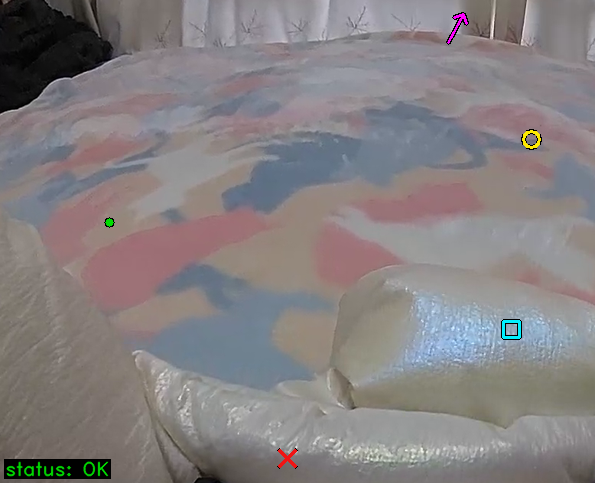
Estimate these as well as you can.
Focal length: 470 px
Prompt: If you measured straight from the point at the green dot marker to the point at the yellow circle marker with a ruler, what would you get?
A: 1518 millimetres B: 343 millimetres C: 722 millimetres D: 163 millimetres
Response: B

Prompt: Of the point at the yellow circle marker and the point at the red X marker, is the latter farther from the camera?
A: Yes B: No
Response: B

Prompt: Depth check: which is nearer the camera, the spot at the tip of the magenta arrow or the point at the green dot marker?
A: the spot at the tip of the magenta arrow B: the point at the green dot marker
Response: B

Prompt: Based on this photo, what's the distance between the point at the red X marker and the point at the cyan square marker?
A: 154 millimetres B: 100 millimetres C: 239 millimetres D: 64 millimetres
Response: D

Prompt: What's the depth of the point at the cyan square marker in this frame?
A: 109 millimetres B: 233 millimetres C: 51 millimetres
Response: A

